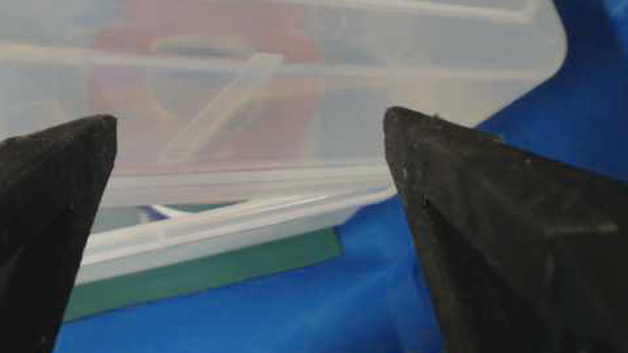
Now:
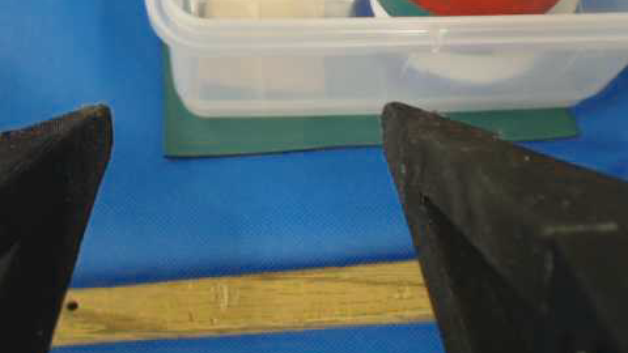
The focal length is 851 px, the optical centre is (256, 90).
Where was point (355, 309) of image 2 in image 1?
out of view
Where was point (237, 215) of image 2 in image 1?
out of view
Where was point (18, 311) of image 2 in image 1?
on the gripper
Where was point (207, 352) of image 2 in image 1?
out of view
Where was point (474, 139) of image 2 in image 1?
on the gripper
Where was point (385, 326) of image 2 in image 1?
out of view
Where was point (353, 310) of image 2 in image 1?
out of view
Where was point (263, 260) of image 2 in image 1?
out of view
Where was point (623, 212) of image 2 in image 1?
on the gripper
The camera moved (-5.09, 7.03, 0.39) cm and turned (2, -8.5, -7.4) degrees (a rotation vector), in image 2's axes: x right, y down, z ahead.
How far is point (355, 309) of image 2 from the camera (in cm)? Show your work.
Same point in image 1: out of view, so can't triangulate
Estimated depth ≈ 29.6 cm
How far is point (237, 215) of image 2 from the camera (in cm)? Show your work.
Same point in image 1: out of view, so can't triangulate
Estimated depth ≈ 31.6 cm
